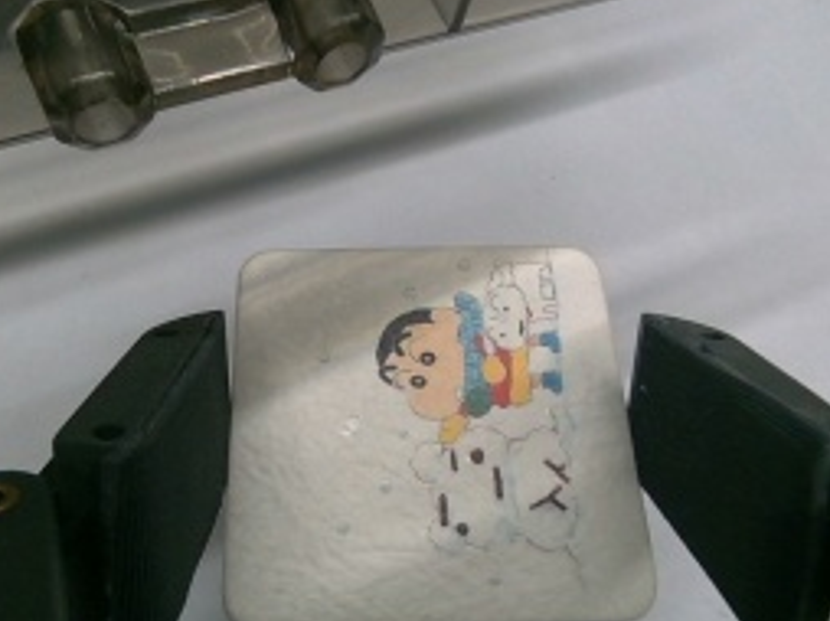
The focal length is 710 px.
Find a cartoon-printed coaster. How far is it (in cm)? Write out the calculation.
Position in the image: (436, 491)
Endpoints: (233, 439), (629, 439)
Span in the image = 629 - 233 = 396 px
Actual span ≈ 5.1 cm
Distance from the camera = focal length * actual span / span in the image = 710 * 5.1 / 396 = 9.1 cm
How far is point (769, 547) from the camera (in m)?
0.08
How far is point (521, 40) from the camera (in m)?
0.18
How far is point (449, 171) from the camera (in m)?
0.17
